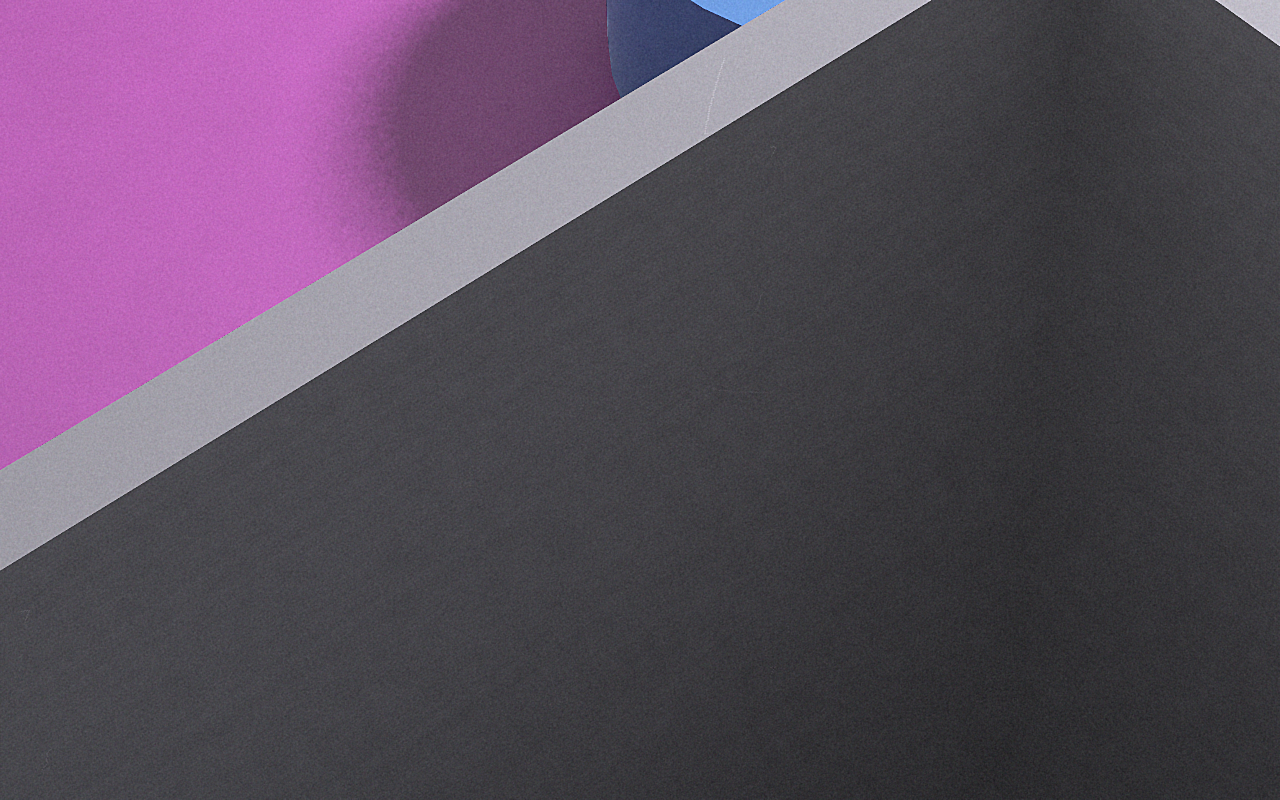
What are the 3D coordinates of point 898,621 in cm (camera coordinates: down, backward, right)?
(3.0, -46.8, 3.5)

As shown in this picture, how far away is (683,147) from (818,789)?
14.5cm

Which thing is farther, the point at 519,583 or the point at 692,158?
the point at 519,583

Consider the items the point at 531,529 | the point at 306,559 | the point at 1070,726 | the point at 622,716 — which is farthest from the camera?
the point at 1070,726

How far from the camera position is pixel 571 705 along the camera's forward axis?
42.2 cm

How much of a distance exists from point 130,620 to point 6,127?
0.349 meters

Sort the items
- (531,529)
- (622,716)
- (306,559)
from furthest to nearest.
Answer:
(622,716) > (531,529) > (306,559)

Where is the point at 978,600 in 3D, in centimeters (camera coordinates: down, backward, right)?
(2.8, -48.0, 4.8)

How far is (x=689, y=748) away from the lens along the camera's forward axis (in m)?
0.449

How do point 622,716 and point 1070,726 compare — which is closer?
point 622,716

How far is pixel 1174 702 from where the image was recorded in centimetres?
46.8

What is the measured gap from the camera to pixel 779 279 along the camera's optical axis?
394mm

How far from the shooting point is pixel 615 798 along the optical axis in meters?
0.444

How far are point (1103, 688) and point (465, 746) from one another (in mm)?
113

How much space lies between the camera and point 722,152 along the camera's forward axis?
37.0cm

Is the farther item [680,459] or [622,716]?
[622,716]

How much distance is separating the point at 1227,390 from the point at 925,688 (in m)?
0.087

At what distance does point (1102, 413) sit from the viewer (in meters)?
0.444

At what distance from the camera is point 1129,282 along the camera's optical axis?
1.385ft

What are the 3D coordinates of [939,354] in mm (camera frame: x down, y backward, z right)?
(-6, -430, 38)

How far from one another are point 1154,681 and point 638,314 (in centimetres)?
12.5

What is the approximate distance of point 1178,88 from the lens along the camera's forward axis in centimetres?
39.3

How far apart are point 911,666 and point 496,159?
0.222 meters
